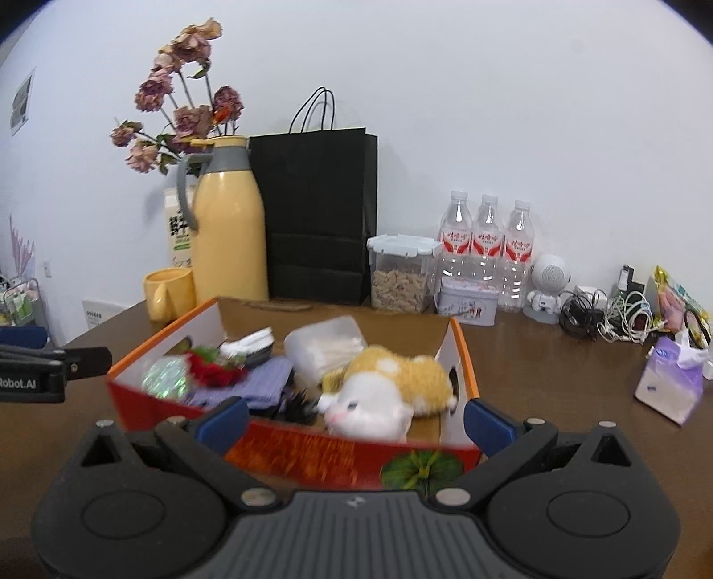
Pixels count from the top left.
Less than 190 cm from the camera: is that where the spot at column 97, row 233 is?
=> yes
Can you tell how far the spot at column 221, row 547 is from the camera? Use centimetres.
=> roughly 4.1 cm
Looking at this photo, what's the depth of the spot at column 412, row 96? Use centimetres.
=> roughly 55.1 cm
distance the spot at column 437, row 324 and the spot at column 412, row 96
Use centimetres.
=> roughly 48.0 cm
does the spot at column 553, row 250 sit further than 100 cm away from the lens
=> no
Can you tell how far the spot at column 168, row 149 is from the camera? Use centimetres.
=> roughly 57.6 cm
